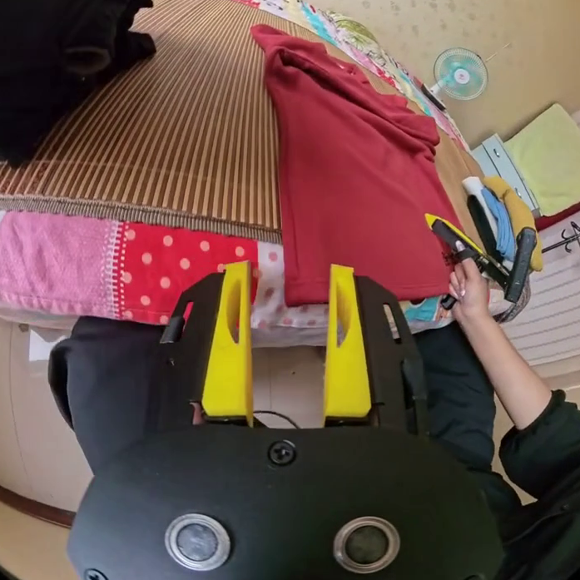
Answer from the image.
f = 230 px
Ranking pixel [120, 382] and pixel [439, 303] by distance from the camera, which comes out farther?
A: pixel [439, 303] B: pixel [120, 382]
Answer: A
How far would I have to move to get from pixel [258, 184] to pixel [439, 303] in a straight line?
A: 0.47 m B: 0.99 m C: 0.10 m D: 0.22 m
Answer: A
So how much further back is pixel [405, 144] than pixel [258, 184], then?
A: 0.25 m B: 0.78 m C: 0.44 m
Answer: A
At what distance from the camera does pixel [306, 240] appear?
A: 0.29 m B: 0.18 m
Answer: A
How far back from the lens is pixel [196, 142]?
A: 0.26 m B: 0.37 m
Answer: A
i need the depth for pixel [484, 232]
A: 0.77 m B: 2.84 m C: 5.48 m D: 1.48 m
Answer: A
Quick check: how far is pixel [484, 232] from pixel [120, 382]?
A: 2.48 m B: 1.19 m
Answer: B
